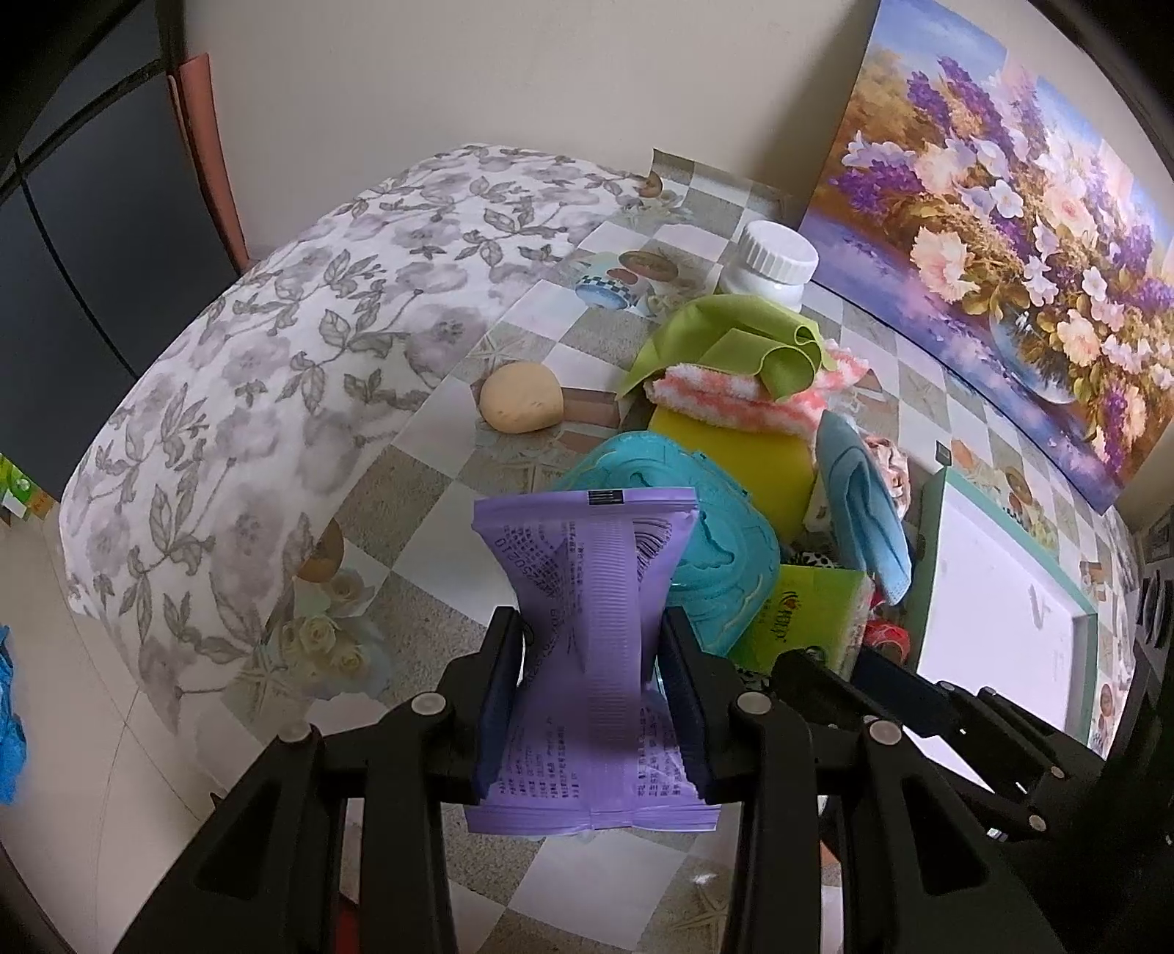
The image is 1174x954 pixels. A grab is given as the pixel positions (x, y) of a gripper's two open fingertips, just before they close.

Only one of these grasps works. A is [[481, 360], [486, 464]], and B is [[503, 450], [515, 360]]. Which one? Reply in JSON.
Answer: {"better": "B", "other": "slips"}

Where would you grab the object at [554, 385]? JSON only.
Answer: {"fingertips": [[464, 405], [580, 399]]}

